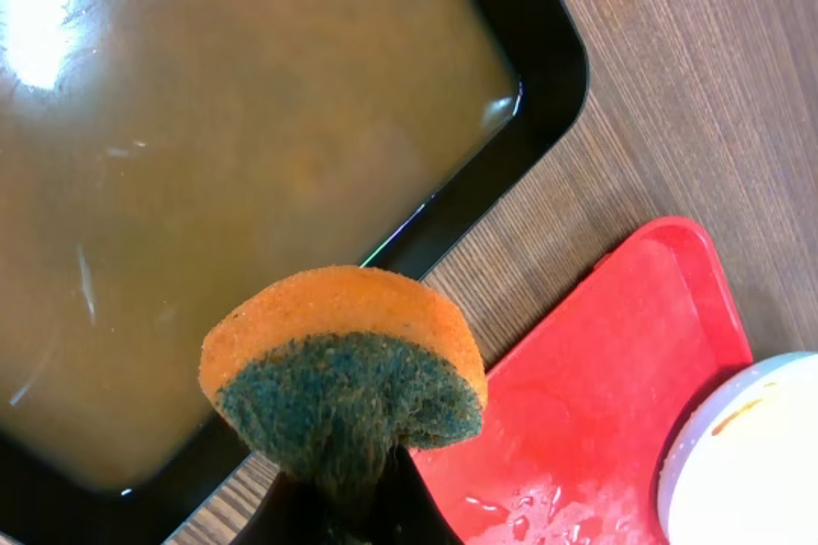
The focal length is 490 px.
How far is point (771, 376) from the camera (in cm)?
31.9
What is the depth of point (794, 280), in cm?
35.1
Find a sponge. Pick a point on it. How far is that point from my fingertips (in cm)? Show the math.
Where the fingertips would meet: at (347, 448), depth ≈ 9.5 cm
Sponge: at (343, 377), depth ≈ 7.0 cm
Forward = object depth - fingertip depth = 7.0 - 9.5 = -2.5 cm
Right of the fingertips ≈ 0.0 cm
Down from the fingertips ≈ -1.9 cm
Distance = √(forward² + right² + down²) = √((-2.5)² + 0.0² + (-1.9)²) = 3.1 cm
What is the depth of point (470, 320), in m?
0.253
